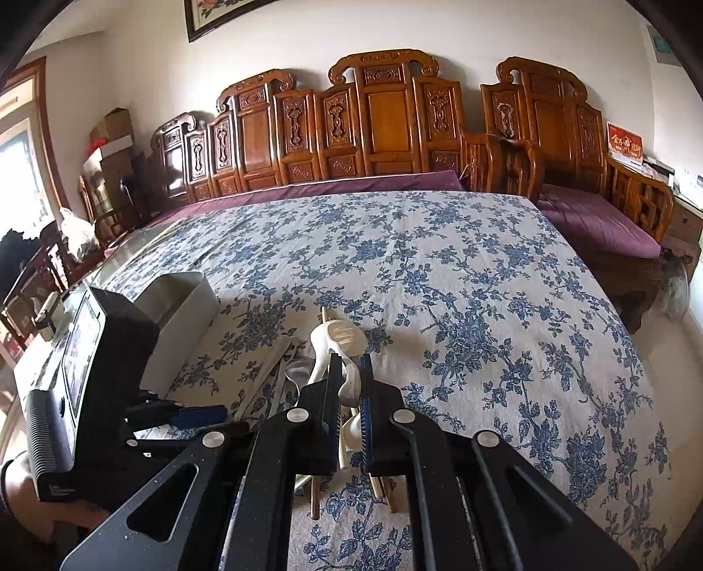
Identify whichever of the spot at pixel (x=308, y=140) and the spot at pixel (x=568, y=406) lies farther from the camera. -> the spot at pixel (x=308, y=140)
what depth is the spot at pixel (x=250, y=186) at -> about 136.2 cm
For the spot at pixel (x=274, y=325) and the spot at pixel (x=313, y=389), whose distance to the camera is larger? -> the spot at pixel (x=274, y=325)
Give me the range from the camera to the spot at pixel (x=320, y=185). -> about 114.6 cm
